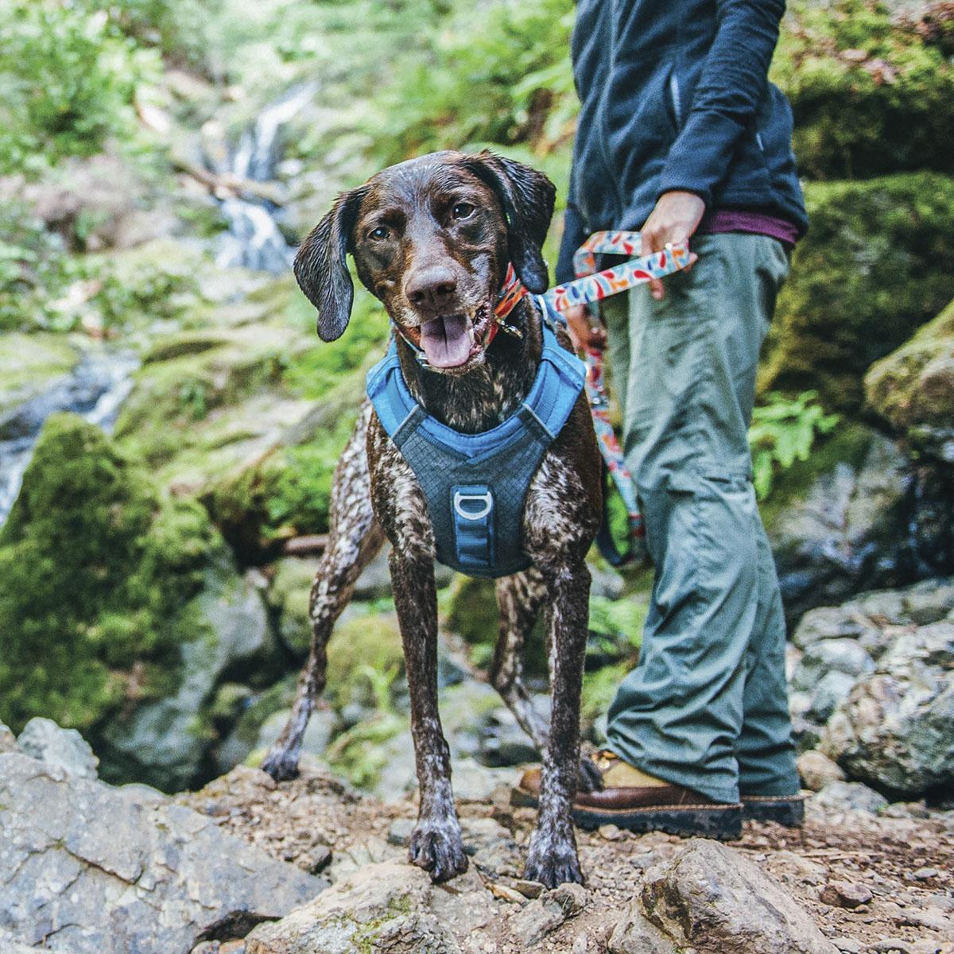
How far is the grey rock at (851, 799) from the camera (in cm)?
324.8
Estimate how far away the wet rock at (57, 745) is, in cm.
311.7
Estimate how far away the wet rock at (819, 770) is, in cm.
349.0
